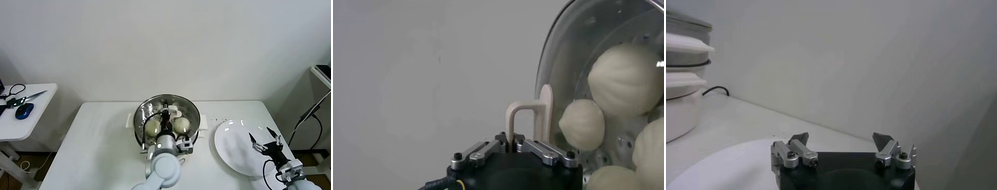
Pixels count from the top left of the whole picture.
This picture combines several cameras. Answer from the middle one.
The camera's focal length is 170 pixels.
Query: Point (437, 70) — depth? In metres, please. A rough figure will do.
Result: That's 0.48 metres.
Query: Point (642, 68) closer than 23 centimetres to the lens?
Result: Yes
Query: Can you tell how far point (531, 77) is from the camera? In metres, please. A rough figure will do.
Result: 0.49 metres.
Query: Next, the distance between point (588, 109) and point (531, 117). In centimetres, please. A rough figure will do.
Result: About 27 centimetres apart.
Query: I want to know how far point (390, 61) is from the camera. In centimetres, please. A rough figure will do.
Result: About 48 centimetres.
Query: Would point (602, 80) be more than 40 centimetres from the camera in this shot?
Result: No
